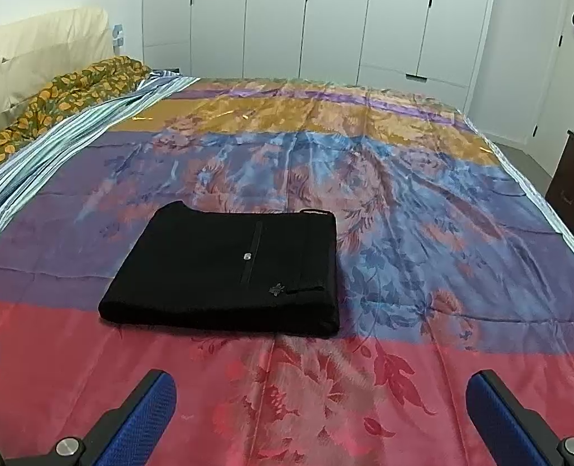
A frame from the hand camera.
- For the log: distance between the spot at pixel (111, 205) and the spot at pixel (359, 162), in centimeters? Round it. Leave out the unit.
= 56
- For the log: distance between the spot at pixel (334, 78) and the spot at pixel (535, 128), in centimeters? Round it. Leave out the unit.
= 185
- For the log: distance between the spot at pixel (506, 270) and the spot at pixel (438, 167), in centimeters? Round it. Leave out the unit.
= 39
- Along the viewing direction, how far away is the spot at pixel (359, 162), in centimeters? Round it. Leave out the unit.
= 79
- Camera-to-spot at pixel (111, 205) range, in centimeters? Round it. Leave out the unit.
= 64
